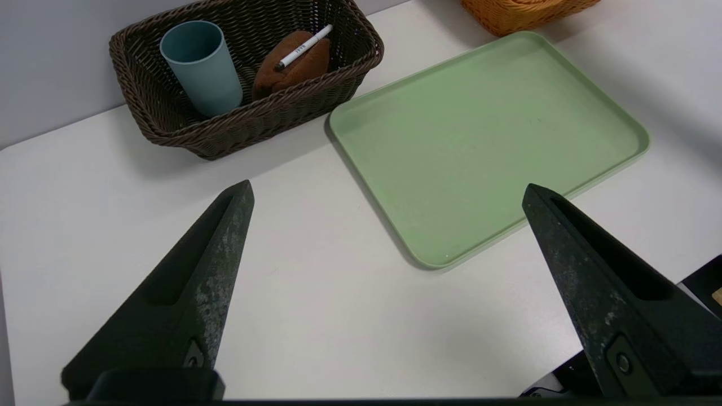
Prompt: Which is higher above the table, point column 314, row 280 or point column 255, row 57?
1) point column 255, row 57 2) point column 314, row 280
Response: 1

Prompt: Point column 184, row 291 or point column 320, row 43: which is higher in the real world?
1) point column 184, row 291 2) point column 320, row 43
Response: 1

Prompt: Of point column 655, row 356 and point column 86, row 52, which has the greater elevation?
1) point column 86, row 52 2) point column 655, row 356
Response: 2

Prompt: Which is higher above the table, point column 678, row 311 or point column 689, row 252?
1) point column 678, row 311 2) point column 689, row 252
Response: 1

